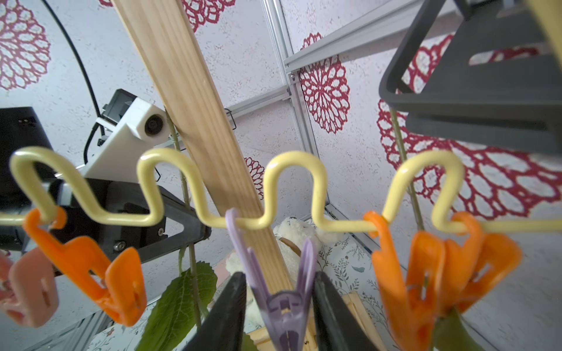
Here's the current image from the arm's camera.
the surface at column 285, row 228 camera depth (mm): 473
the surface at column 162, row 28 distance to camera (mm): 147
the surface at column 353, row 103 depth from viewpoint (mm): 374
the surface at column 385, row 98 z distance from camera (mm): 138
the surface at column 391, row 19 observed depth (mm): 213
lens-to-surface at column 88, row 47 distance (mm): 417
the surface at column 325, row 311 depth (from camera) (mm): 77
